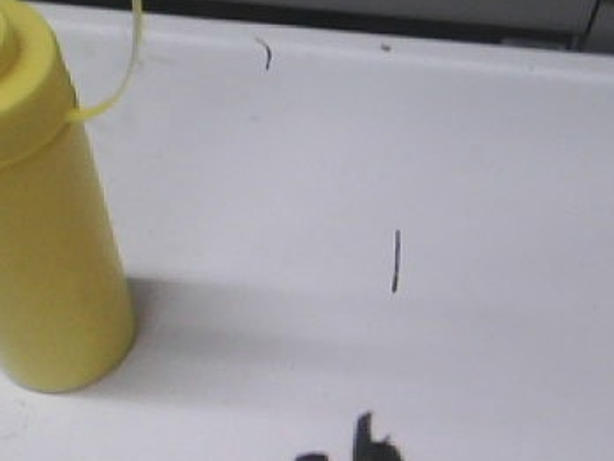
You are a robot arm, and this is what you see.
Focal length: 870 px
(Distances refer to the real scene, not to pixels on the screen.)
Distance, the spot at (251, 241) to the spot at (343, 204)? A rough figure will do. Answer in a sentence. They're about 0.05 m apart.
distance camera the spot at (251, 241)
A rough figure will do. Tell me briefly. Approximately 0.43 m.
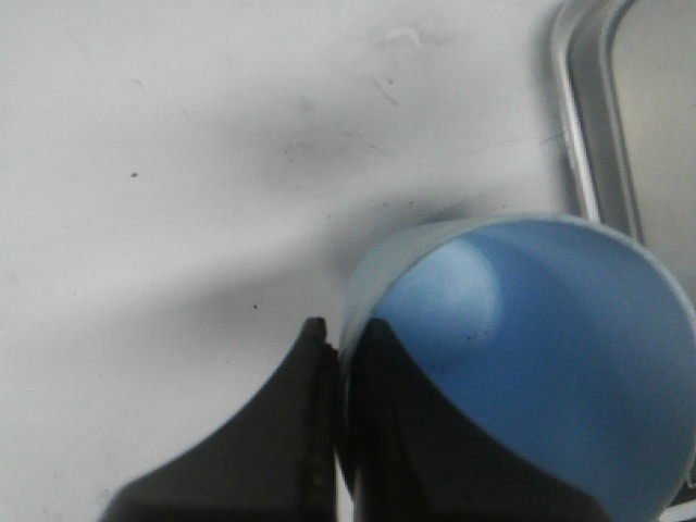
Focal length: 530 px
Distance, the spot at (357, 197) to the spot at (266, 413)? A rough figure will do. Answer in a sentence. They're about 0.12 m apart.
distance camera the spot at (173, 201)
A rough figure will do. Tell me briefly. Approximately 0.19 m.
